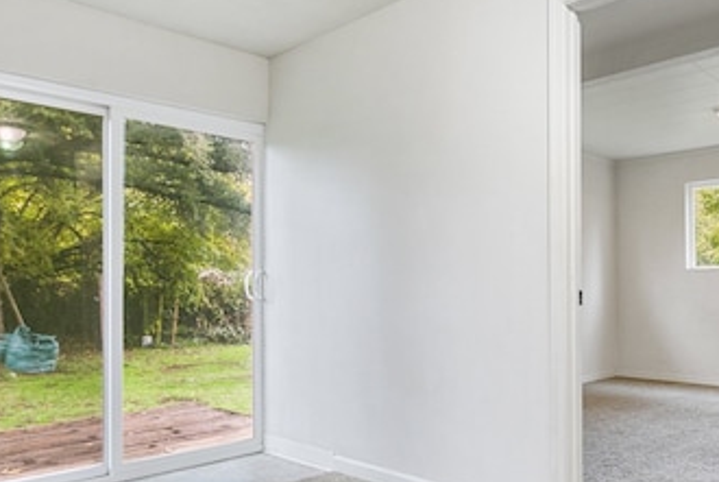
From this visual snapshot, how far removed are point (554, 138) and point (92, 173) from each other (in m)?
2.47

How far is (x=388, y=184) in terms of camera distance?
3.34 meters

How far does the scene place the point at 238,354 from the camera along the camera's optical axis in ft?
13.4

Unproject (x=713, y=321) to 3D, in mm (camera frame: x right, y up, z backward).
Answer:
(3688, -842, -6378)

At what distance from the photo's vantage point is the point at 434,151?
3.10 metres

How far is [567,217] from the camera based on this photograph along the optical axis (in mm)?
2540

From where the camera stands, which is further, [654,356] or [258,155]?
[654,356]

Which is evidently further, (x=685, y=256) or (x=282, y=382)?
(x=685, y=256)

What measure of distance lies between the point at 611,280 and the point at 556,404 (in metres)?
5.16

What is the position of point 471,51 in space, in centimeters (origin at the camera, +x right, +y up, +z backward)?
(52, 86, -295)

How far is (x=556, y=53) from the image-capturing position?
8.48ft

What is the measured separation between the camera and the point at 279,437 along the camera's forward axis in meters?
3.95

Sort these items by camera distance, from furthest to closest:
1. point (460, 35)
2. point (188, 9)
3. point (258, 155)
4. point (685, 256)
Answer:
point (685, 256) > point (258, 155) > point (188, 9) > point (460, 35)

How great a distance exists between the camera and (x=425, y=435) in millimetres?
3048

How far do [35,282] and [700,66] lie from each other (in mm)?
4070

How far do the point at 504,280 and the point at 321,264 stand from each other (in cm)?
130

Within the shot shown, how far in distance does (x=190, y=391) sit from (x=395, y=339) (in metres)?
1.41

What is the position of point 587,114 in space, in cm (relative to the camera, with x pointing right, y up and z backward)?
(194, 106, -538)

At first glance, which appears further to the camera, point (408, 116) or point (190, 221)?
point (190, 221)

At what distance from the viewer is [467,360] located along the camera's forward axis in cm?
289

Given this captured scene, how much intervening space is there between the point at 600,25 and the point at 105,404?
11.2 ft

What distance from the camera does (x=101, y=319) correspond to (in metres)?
3.58

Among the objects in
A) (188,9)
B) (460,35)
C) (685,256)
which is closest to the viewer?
(460,35)
